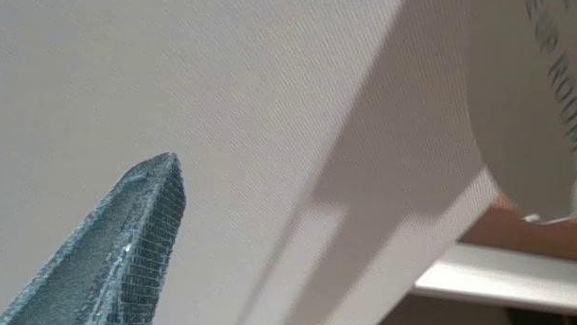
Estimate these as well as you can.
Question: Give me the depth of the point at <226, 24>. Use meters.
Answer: 0.238 meters

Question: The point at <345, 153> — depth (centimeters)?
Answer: 30.3 centimeters

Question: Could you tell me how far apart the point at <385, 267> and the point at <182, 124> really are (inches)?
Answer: 7.3 inches

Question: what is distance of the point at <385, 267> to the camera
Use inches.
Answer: 15.8 inches

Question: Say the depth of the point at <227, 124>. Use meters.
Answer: 0.285 meters

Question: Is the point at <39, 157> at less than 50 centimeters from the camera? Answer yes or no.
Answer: yes

